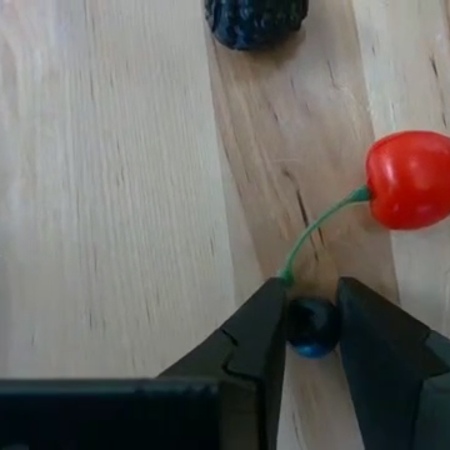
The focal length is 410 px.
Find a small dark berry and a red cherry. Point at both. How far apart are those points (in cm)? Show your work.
Small dark berry: at (313, 326), depth ≈ 10.1 cm
Red cherry: at (418, 179), depth ≈ 9.6 cm
Offset in the image plane ≈ 4.4 cm
Depth offset = 10.1 − 9.6 = 0.5 cm
Straight-line distance = √(offset in the image plane² + depth offset²) = √(4.4² + 0.5²) = 4.4 cm
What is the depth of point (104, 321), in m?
0.112
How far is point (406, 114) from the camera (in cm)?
11.3
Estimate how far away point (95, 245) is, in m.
0.113
